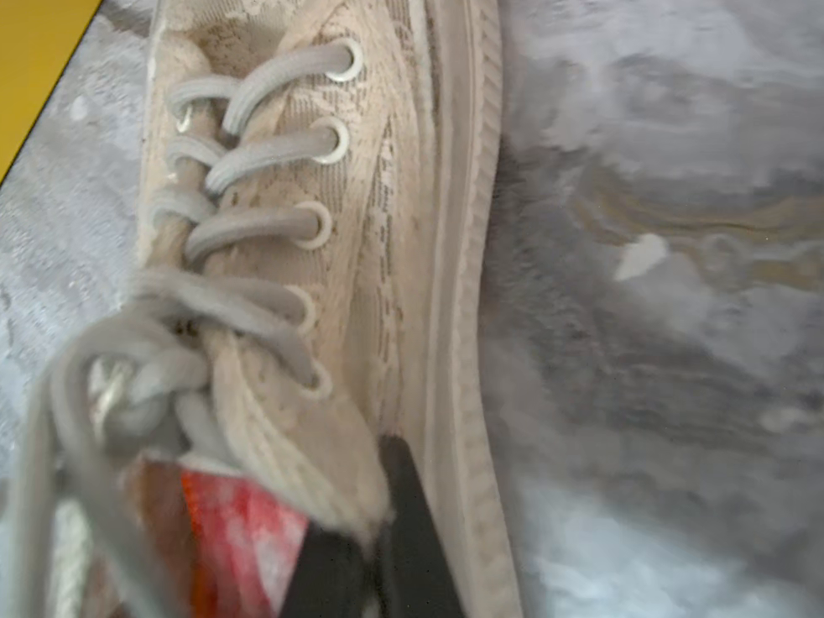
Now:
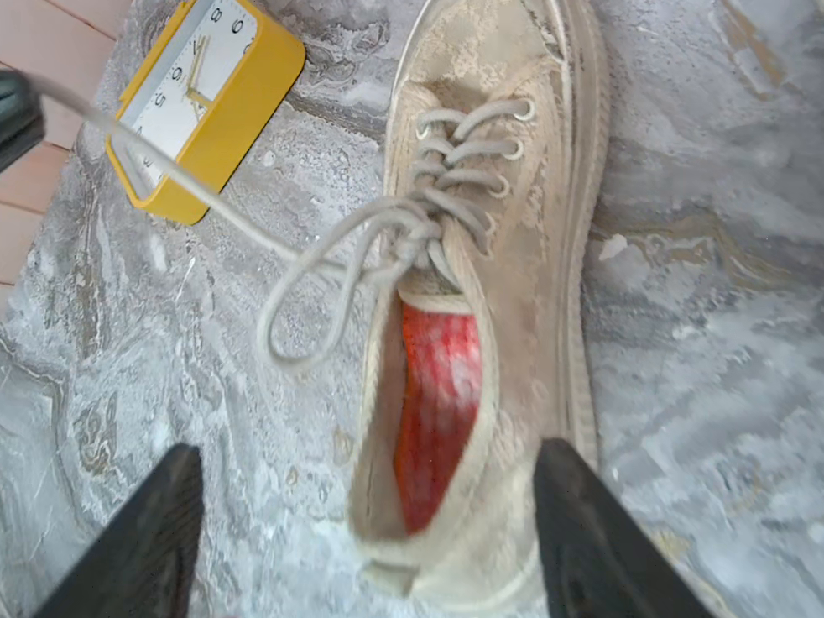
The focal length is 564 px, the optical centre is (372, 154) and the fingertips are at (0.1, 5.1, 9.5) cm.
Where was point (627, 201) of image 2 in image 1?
[665, 173]
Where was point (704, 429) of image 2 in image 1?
out of view
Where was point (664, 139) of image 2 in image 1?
[732, 57]
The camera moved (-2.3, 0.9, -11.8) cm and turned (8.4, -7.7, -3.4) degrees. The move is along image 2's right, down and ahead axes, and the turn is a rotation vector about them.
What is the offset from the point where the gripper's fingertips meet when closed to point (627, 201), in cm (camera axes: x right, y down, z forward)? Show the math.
In image 1: (665, 173)
Lens distortion: small
Without the rotation = (665, 173) rotated by (-8.4, 7.7, 3.4) degrees = (772, 284)
Shift in x = 772 - 627 = 145 px
Pixels from centre = 772 - 372 = 400 px
Depth = (focal length · move right - pixels from centre · move ahead) / shift = (564 · (-2.3) - 400 · (-11.8)) / 145 = (-1297.2 - (-4720)) / 145 = 3422.8 / 145 = 23.6 cm
Right of the camera = (x - centre x) · depth / focal length = (627 - 372) · 23.6 / 564 = 10.7 cm
Down from the camera = (y - centre y) · depth / focal length = (201 - 154) · 23.6 / 564 = 2.0 cm
From the fingertips = (right, down, depth) - fingertips = (10.7, 2.0, 23.6) - (0.1, 5.1, 9.5) = (10.6, -3.1, 14.1) cm
If I closed now, would that point be between the fingertips? no
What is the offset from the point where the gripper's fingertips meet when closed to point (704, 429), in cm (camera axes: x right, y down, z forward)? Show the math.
In image 1: out of view, so can't triangulate
Estimated depth ≈ 19.9 cm
Right of the camera ≈ 11.8 cm
Down from the camera ≈ 9.1 cm
From the fingertips = (right, down, depth) - fingertips = (11.8, 9.1, 19.9) - (0.1, 5.1, 9.5) = (11.7, 4.0, 10.4) cm
If I closed now, would that point be between the fingertips? no
